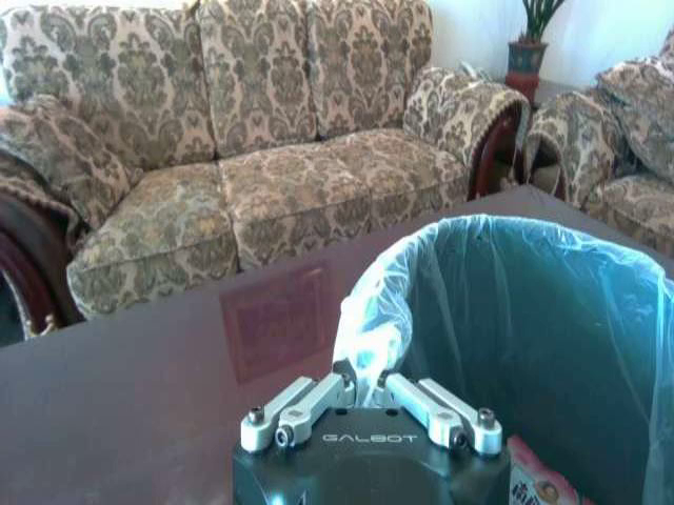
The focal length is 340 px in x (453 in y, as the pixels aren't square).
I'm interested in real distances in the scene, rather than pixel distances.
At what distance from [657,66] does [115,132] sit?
2332 mm

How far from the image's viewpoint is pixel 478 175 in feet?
5.421

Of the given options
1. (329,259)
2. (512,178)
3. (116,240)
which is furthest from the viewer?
(512,178)

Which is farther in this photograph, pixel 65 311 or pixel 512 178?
pixel 512 178

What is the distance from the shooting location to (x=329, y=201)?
136.2cm

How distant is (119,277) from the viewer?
1.151m

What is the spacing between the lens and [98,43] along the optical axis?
1.427 m

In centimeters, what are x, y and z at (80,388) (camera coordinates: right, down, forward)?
(-51.1, 19.7, 66.8)

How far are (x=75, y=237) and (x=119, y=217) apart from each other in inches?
5.54

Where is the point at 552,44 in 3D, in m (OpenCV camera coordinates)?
(1.749, -1.307, 2.805)

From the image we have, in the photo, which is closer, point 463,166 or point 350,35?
point 463,166

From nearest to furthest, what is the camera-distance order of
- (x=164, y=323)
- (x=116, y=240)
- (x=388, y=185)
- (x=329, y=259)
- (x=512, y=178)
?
(x=164, y=323) → (x=329, y=259) → (x=116, y=240) → (x=388, y=185) → (x=512, y=178)

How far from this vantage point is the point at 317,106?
6.016ft

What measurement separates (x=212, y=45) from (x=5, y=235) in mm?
994

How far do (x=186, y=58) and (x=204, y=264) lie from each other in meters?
0.804

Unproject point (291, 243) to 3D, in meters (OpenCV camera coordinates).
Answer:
(-0.193, -0.036, 1.341)

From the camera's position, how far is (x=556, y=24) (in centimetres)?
275.1

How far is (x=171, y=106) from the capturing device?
1.569 meters

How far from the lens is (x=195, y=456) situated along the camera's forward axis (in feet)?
1.837

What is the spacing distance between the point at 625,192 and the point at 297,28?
1569 mm

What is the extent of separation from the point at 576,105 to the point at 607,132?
0.487 ft

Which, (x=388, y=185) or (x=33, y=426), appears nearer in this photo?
(x=33, y=426)

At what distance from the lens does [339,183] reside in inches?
56.38
